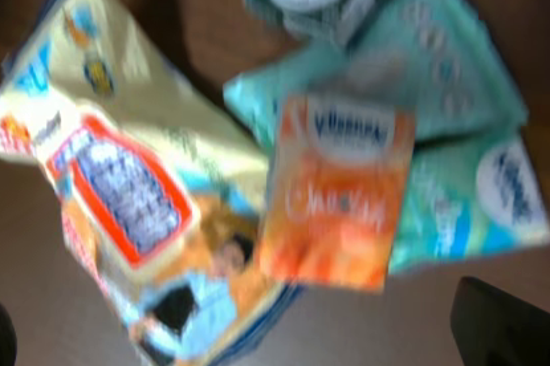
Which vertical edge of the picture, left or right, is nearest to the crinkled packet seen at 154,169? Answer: Left
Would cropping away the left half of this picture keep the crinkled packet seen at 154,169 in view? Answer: No
